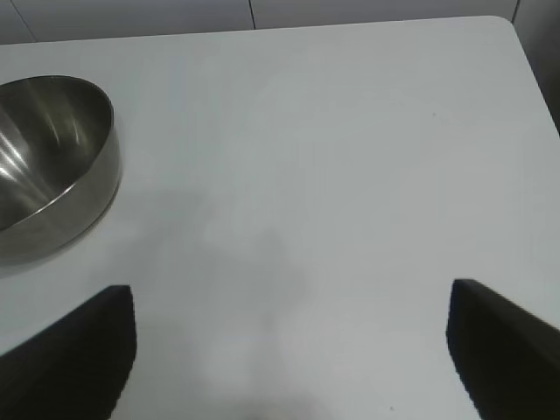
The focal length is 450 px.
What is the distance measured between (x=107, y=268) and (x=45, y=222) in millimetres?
70

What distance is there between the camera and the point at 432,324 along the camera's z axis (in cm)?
35.0

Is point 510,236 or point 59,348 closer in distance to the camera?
point 59,348

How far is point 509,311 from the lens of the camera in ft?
0.323

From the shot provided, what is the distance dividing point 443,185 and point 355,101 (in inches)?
6.14

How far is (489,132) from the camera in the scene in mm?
480

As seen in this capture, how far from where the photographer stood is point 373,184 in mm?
449

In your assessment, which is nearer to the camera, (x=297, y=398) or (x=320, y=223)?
(x=297, y=398)

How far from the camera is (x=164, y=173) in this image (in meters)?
0.483

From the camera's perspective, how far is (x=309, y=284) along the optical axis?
0.381 m

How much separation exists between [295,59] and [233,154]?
190mm

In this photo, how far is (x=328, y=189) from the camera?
0.449 metres

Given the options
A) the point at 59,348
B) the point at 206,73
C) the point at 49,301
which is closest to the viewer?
the point at 59,348

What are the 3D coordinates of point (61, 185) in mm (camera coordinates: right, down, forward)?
(-239, -16, 488)

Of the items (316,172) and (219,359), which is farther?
(316,172)

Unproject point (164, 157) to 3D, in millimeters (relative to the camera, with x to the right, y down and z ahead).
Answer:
(-131, -47, 499)

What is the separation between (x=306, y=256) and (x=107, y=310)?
0.302 m

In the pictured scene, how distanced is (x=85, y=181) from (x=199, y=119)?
7.50 inches

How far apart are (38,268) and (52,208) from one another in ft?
0.288

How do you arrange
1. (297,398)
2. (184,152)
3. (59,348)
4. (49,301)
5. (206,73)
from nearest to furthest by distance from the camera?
1. (59,348)
2. (297,398)
3. (49,301)
4. (184,152)
5. (206,73)

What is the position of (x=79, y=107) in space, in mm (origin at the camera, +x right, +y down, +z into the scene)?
(-217, -99, 481)

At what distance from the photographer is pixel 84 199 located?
38.7 centimetres

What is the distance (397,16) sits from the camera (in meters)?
0.682
